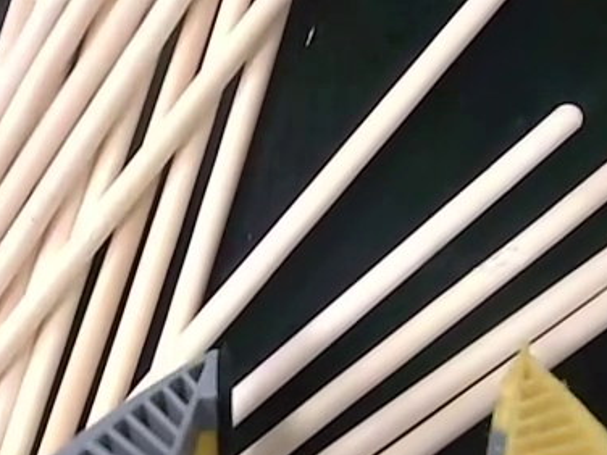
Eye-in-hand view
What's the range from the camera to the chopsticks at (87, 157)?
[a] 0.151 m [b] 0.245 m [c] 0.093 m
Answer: [a]
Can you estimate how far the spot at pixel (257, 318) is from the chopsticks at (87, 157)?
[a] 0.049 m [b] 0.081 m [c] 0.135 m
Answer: [a]
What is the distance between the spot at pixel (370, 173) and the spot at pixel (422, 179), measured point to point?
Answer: 0.010 m
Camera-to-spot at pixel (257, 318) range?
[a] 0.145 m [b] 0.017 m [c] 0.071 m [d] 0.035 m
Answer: [a]
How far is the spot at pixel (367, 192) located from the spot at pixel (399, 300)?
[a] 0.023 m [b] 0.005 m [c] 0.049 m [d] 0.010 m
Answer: [a]
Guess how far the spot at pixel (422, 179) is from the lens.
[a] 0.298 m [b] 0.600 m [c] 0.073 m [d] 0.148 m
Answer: [d]
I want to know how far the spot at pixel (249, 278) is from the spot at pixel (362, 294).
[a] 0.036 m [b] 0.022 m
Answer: [b]
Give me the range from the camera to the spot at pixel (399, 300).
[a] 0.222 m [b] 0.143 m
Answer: [b]
